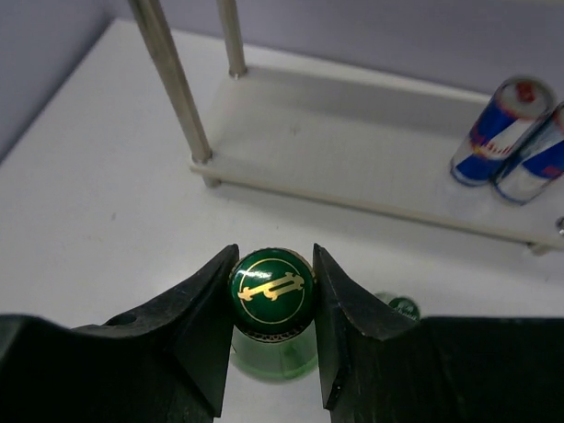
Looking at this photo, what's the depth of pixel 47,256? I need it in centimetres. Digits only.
48.0
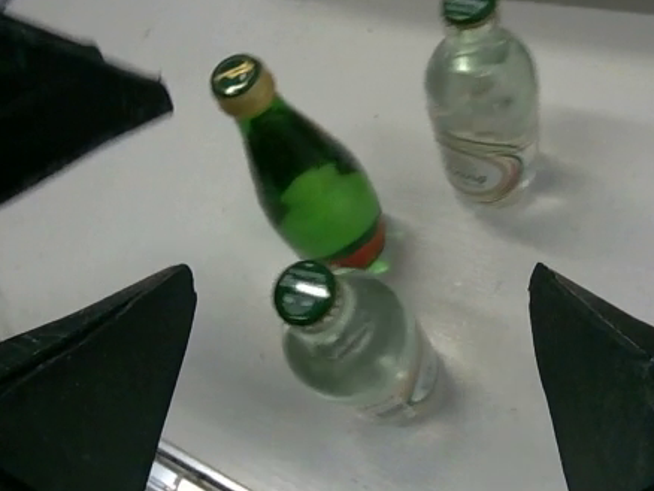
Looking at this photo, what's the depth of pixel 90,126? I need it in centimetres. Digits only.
19.6
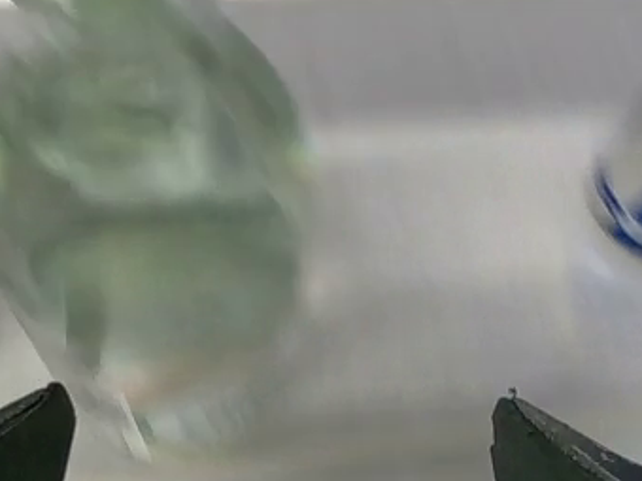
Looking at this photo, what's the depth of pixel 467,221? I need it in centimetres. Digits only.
27.1
